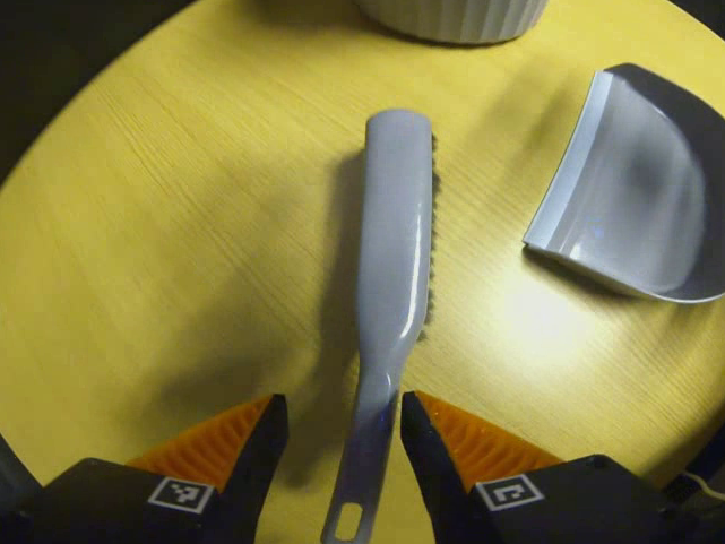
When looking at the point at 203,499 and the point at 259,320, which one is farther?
the point at 259,320

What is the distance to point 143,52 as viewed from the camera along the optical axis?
251 mm

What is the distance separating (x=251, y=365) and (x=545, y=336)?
7.30 inches

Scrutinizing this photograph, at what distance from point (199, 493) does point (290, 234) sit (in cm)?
18.1

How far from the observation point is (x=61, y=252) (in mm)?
231

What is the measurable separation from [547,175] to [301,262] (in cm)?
17.8

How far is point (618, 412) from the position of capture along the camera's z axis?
19.5 cm

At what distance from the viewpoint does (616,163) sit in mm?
206

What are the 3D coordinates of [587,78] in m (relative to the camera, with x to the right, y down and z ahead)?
(0.197, -0.177, 0.221)

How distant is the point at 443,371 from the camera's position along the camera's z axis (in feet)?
0.68

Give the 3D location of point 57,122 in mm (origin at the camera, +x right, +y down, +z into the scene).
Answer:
(-324, -171, 249)

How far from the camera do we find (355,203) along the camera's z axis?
0.718ft

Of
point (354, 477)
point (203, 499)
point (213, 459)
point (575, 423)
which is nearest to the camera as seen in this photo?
point (203, 499)

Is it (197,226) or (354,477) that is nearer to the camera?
(354,477)

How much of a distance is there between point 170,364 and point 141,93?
10.46 inches

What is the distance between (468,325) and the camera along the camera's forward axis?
208 millimetres

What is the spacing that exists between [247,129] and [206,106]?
49 mm

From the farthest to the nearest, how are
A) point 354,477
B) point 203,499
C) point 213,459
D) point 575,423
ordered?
point 575,423 → point 354,477 → point 213,459 → point 203,499

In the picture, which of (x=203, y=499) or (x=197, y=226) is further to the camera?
(x=197, y=226)

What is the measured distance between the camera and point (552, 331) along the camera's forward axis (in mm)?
207

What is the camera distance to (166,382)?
0.21 m

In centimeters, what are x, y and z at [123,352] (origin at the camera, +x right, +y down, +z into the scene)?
(-17.1, 7.2, 21.7)

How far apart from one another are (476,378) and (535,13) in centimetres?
29.3
